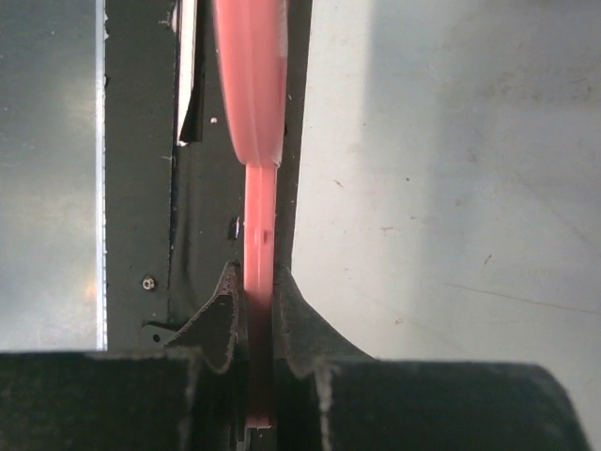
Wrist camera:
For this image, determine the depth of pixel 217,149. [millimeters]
267 millimeters
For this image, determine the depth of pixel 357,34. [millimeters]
236 millimeters
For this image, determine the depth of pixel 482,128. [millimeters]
228 millimeters
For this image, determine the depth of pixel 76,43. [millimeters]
278 millimeters
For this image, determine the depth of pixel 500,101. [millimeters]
223 millimeters
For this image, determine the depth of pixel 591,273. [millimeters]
226 millimeters
